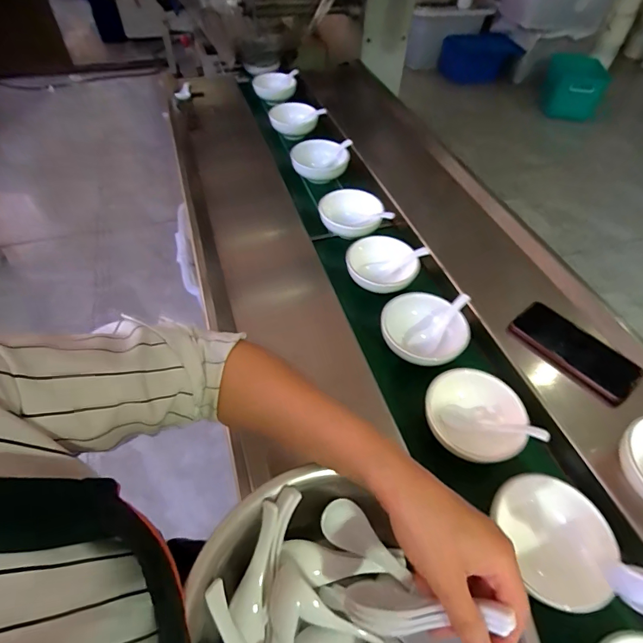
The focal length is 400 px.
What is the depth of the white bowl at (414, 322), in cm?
58.1
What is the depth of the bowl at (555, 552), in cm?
41.6
